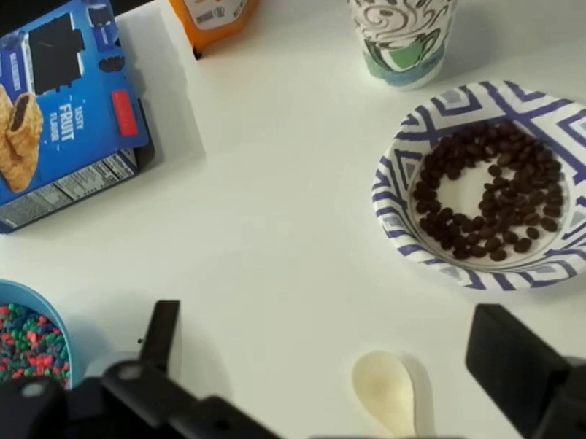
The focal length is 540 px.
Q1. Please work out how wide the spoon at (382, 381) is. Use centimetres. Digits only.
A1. 3.5

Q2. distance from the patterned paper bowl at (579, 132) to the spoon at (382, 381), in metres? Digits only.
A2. 0.202

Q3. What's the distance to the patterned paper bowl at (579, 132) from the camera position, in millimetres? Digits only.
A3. 339

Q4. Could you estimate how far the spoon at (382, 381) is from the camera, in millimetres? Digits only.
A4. 345

